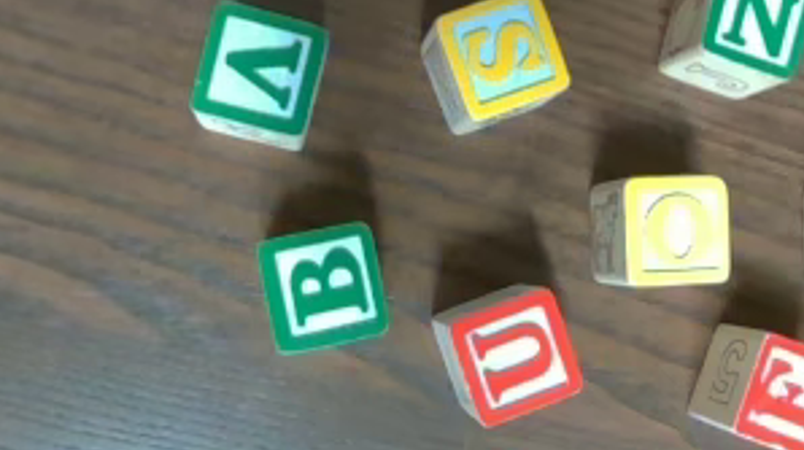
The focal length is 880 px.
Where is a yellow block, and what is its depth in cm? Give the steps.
Location: (497, 33)
Edges: (484, 0), (522, 107)
Size in pixels = √((522 - 484)² + (107 - 0)²) = 114 px
Real size ≈ 3.0 cm
Distance = focal length × real size / size in pixels = 880 × 3.0 / 114 = 23.2 cm
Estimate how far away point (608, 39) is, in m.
0.270
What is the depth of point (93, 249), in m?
0.250
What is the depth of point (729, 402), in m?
0.249
